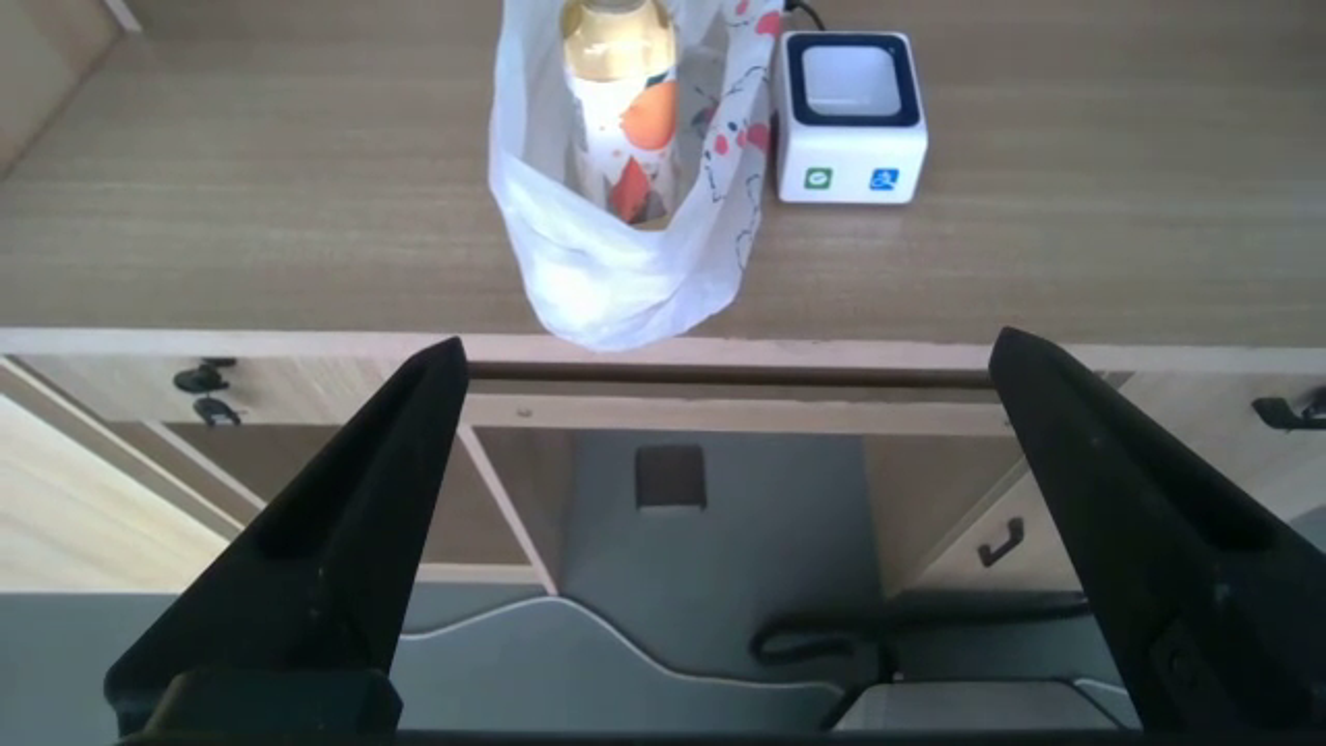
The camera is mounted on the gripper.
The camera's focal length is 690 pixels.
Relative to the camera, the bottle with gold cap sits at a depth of 14.3 inches.
